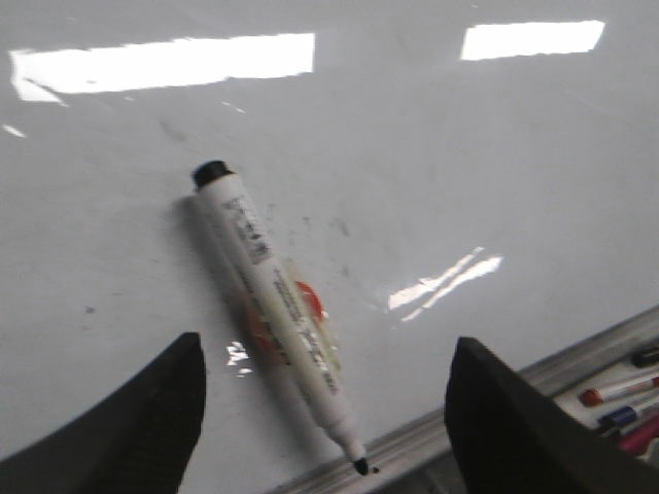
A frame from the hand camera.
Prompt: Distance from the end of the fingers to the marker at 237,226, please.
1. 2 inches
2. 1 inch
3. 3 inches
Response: 3.

